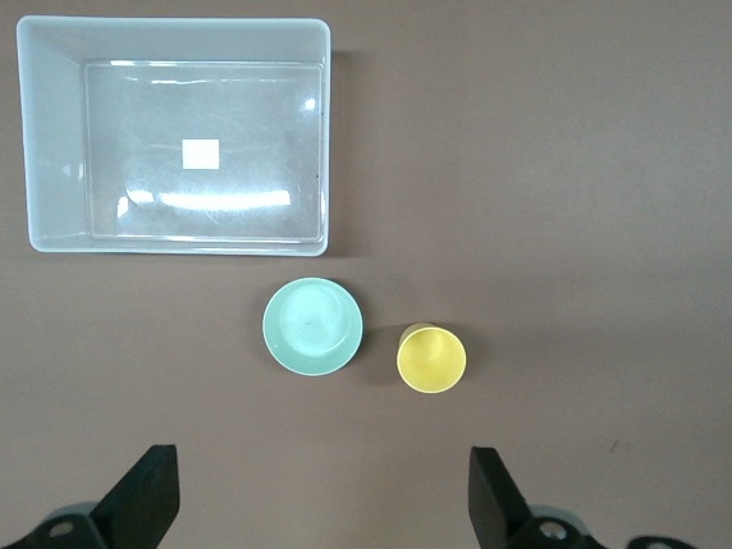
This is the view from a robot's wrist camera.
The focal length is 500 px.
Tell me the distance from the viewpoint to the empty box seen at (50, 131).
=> 21.7 inches
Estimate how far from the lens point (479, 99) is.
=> 24.2 inches
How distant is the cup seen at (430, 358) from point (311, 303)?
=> 6.5 inches
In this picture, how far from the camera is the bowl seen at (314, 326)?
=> 25.0 inches
